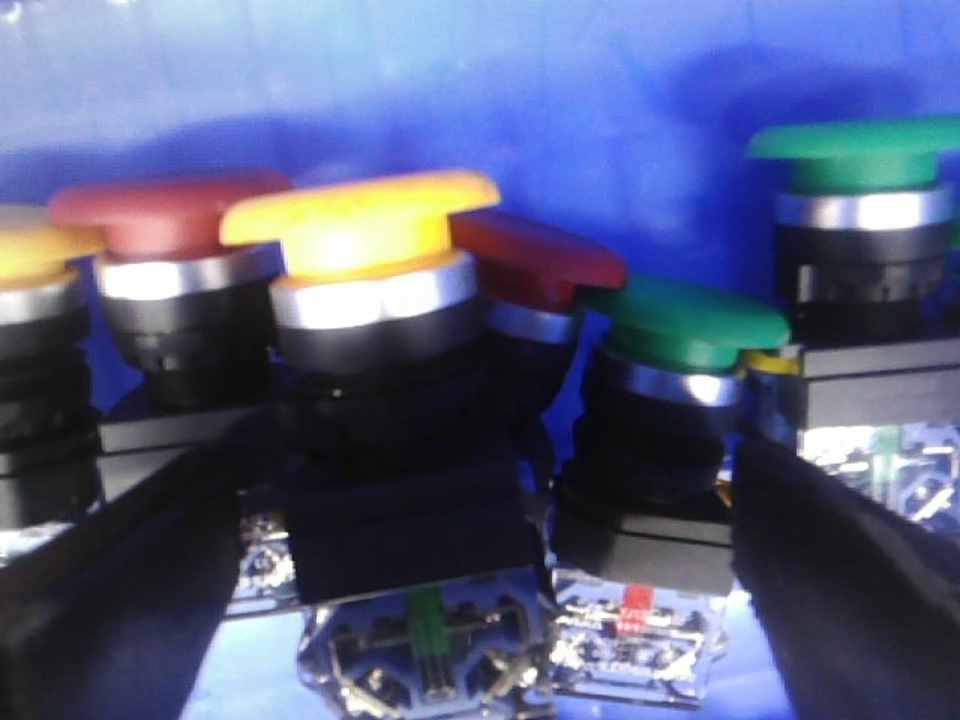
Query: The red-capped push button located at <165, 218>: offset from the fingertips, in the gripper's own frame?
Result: left by 48 millimetres, then up by 48 millimetres, then forward by 16 millimetres
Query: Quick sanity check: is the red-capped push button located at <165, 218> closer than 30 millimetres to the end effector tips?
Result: nope
